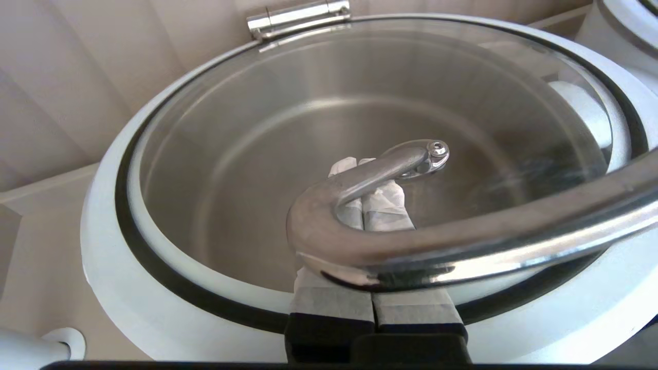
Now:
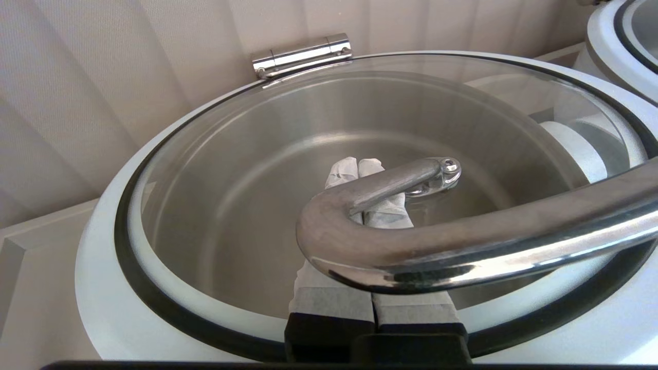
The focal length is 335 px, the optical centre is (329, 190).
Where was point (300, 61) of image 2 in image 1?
[297, 21]
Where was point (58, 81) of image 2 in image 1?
[44, 38]
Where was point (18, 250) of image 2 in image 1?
[15, 215]
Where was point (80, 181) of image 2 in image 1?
[74, 146]
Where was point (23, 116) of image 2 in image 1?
[10, 76]
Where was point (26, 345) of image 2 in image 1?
[28, 306]
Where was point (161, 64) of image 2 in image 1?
[152, 22]
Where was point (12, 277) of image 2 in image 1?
[10, 242]
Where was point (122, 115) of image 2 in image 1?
[113, 77]
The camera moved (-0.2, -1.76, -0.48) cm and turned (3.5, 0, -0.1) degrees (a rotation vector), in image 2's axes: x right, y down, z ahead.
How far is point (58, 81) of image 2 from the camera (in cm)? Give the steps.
Match in image 1: (44, 38)
Lens distortion: small
Without the rotation = (44, 38) rotated by (-3.5, 0, 0.1) degrees = (51, 62)
Shift in y = 62 − 81 = -19 px
Pixels from centre = 62 − 190 = -128 px
Depth = (focal length × move down − pixels from centre × move ahead) / shift = (335 × (-1.76) − (-128) × (-0.48)) / (-19) = (-589.6 − 61.44) / (-19) = -651.04 / (-19) = 34.3 cm
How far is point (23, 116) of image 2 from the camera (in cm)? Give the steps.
Match in image 1: (10, 76)
Lens distortion: small
Without the rotation = (10, 76) rotated by (-3.5, 0, 0.1) degrees = (16, 98)
Shift in y = 98 − 116 = -18 px
Pixels from centre = 98 − 190 = -92 px
Depth = (focal length × move down − pixels from centre × move ahead) / shift = (335 × (-1.76) − (-92) × (-0.48)) / (-18) = (-589.6 − 44.16) / (-18) = -633.76 / (-18) = 35.2 cm
